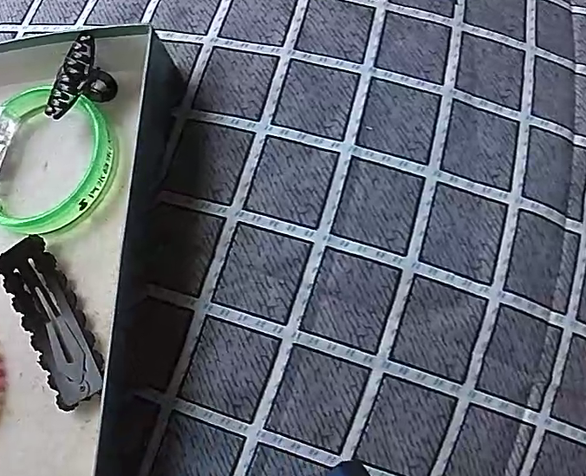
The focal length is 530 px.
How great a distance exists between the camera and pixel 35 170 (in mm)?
244

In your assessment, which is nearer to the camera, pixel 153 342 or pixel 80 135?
pixel 153 342

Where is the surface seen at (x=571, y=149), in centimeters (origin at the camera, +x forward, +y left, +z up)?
(23.2, -13.7, 4.7)

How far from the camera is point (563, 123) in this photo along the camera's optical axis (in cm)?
23.5

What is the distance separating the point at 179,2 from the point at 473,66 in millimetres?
155

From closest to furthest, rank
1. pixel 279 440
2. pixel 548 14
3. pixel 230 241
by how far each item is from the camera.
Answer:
pixel 279 440 < pixel 230 241 < pixel 548 14

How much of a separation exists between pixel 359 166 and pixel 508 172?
70mm

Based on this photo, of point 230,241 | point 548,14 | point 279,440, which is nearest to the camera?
point 279,440

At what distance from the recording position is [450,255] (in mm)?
223

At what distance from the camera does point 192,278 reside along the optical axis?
0.748 feet

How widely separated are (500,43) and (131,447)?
0.870 feet

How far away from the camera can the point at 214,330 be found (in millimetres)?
222

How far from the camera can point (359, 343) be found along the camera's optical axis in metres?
0.215

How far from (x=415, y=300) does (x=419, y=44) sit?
12.4cm

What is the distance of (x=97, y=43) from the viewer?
234 millimetres

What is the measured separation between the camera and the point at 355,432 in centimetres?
20.8

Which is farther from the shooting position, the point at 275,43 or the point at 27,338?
the point at 275,43

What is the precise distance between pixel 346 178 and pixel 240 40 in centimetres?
9.0

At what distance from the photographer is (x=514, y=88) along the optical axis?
0.242 metres

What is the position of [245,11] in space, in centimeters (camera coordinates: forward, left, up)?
(26.3, 1.8, 11.9)

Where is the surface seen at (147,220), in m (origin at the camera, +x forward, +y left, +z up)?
(0.226, 0.062, 0.008)

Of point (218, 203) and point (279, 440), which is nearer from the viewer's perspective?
point (279, 440)

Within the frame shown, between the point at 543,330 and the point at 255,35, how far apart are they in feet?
0.626
